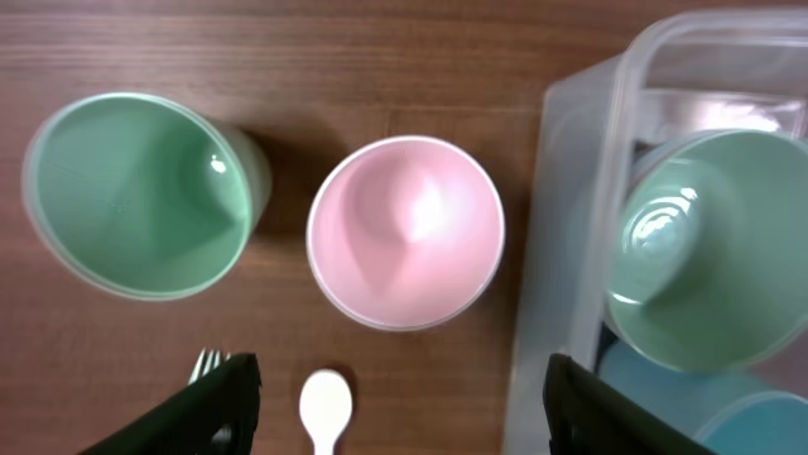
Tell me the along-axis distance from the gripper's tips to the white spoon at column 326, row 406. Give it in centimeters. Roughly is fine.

about 11 cm

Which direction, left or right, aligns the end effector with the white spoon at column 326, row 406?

left

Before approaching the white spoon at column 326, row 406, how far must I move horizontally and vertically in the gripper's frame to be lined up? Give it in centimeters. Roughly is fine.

left: 5 cm and down: 14 cm

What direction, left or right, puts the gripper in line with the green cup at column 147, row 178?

left

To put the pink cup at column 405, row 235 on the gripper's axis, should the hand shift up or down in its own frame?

down

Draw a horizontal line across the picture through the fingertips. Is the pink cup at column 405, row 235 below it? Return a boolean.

false

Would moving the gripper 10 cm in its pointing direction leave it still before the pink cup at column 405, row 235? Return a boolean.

true

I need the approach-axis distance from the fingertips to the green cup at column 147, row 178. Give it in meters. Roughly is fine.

about 0.12 m

